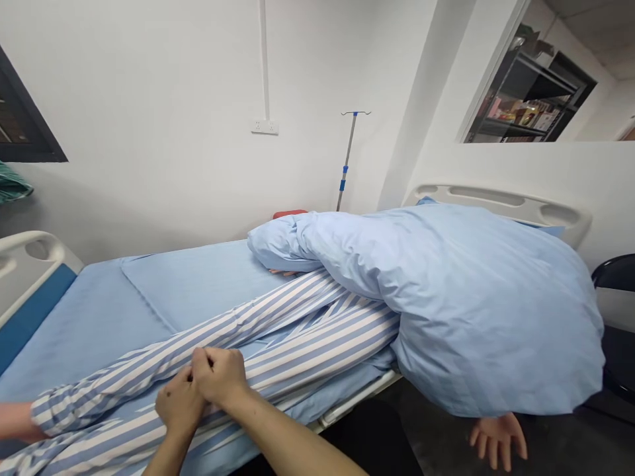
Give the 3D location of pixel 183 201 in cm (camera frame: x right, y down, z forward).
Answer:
(-82.7, -29.5, 121.3)

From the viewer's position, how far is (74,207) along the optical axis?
0.97 m

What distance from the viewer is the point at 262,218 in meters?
1.50

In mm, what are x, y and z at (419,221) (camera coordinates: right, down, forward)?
(312, -66, 649)

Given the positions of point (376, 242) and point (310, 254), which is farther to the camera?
point (310, 254)

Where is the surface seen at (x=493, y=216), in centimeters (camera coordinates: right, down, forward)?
(55.8, -8.9, 68.8)

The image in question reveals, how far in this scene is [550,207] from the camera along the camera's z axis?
3.620 feet

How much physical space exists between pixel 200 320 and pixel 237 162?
45.47 inches

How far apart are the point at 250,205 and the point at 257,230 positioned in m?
0.70

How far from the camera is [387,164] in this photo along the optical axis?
1.41 m

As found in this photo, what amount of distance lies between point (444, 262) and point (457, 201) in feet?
3.66

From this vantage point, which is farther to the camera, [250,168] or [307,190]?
[307,190]

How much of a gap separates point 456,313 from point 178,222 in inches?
58.07

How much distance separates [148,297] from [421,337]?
32.04 inches

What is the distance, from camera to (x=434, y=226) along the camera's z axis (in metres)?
0.60

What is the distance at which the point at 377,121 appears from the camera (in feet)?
4.17

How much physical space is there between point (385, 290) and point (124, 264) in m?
1.02

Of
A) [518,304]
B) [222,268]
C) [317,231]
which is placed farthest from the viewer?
[222,268]

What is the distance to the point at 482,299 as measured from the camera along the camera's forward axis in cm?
38.6

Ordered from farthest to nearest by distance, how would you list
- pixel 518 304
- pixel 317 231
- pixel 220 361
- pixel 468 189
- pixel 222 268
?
pixel 468 189 → pixel 222 268 → pixel 317 231 → pixel 518 304 → pixel 220 361

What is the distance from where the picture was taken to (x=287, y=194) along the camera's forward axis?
4.855 feet

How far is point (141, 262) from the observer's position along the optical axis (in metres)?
0.84

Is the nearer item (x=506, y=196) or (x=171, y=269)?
(x=171, y=269)
